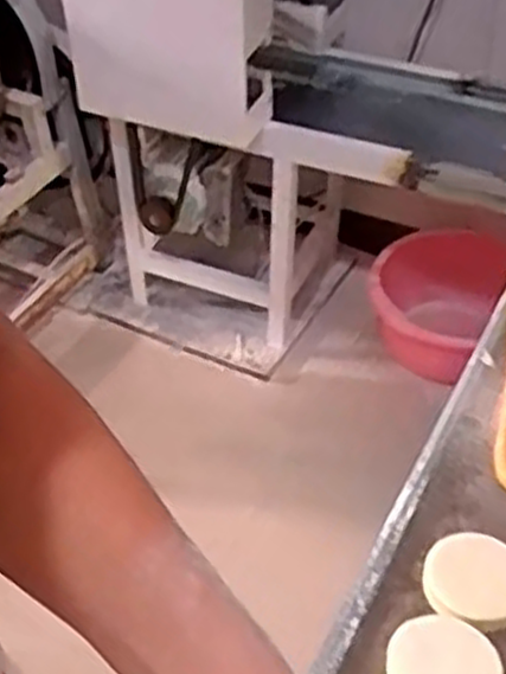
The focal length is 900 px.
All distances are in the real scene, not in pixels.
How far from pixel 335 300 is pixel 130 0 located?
981 mm

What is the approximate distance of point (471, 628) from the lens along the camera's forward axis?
73.0cm

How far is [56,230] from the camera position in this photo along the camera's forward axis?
238.5cm

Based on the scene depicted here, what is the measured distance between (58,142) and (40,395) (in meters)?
1.75

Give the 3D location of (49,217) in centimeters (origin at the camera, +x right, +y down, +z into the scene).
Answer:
(-54.1, -31.4, 241.0)

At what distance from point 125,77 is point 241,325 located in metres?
0.68

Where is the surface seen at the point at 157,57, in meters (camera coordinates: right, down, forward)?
(-0.170, -0.488, 1.638)

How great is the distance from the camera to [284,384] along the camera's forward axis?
2124 millimetres

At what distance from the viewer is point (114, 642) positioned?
373 millimetres

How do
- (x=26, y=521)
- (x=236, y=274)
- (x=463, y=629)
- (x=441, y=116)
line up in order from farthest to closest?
(x=236, y=274), (x=441, y=116), (x=463, y=629), (x=26, y=521)

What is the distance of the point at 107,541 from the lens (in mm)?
382

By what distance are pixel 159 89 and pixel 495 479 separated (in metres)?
1.08

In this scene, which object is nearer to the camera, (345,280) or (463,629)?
(463,629)

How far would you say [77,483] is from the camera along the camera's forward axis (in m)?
0.40

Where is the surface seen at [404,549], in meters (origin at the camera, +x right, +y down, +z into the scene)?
(0.139, 0.193, 0.808)

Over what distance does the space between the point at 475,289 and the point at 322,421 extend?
0.54 m

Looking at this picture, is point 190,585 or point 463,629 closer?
point 190,585

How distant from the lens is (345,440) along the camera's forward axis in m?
1.94

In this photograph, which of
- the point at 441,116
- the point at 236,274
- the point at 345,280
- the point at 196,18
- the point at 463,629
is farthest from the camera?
the point at 345,280

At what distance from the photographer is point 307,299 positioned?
2.34m

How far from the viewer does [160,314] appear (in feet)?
7.42

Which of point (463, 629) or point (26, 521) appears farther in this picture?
point (463, 629)

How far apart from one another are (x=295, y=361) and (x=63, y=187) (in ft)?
2.61
